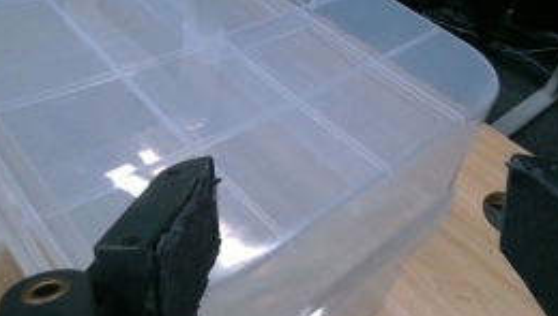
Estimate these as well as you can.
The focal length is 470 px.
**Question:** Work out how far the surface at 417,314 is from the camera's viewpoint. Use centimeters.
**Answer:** 30.2 cm

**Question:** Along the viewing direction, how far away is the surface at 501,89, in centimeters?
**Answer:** 155.6 cm

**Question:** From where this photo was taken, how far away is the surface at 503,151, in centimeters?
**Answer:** 41.7 cm

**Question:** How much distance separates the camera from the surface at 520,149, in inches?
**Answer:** 16.5 in

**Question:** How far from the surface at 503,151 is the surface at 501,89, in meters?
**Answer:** 1.292 m

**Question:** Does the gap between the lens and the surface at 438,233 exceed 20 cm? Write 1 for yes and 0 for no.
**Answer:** 1

